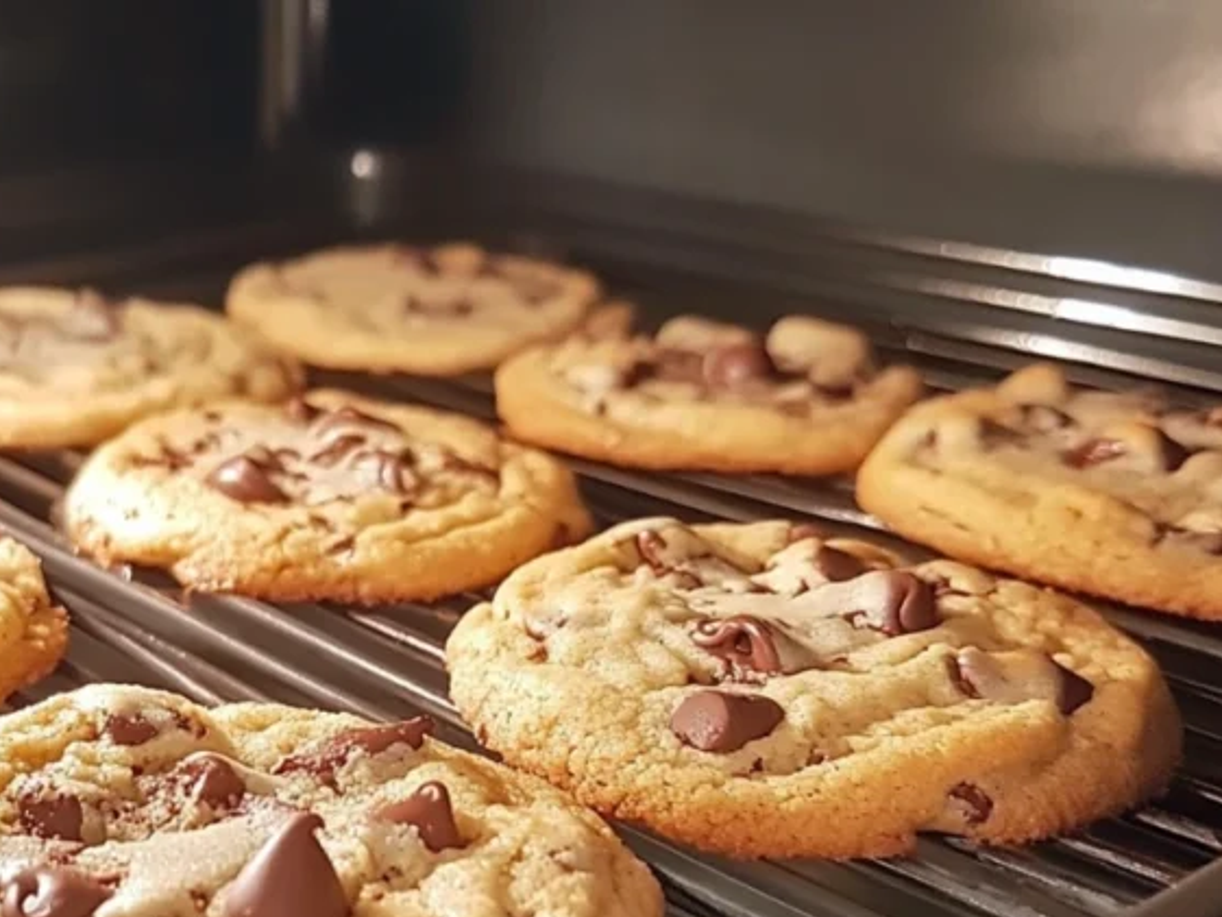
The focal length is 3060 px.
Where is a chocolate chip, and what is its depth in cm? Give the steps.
Pixel: (356, 746)
Edges: (279, 769), (432, 724)
Size in the image = sqrt((432 - 279)^2 + (769 - 724)^2) = 159 px
True size ≈ 1.6 cm
Depth = focal length * true size / size in the image = 3060 * 1.6 / 159 = 30.8 cm
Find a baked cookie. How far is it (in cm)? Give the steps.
Pixel: (807, 693)
Edges: (445, 652), (1175, 732)
Size in the image = sqrt((1175 - 445)^2 + (732 - 652)^2) = 734 px
True size ≈ 8.2 cm
Depth = focal length * true size / size in the image = 3060 * 8.2 / 734 = 34.2 cm
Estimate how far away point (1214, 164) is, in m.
0.425
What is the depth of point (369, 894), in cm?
29.3
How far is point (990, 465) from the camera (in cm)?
40.5
